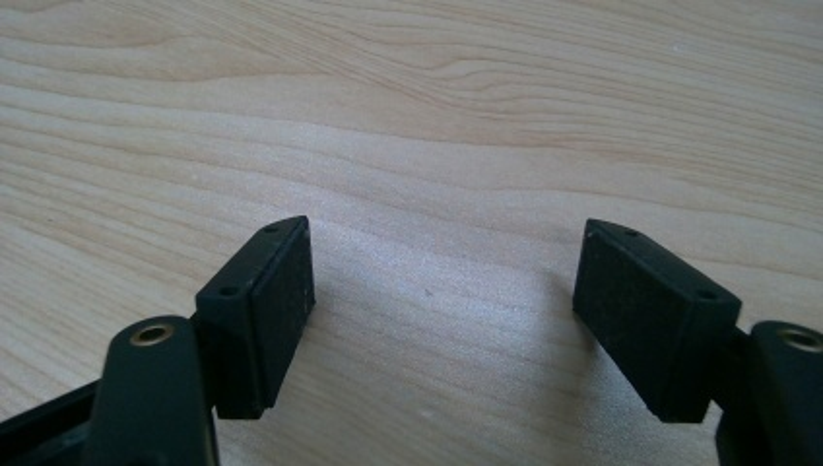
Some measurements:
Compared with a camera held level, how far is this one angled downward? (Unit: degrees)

62 deg.

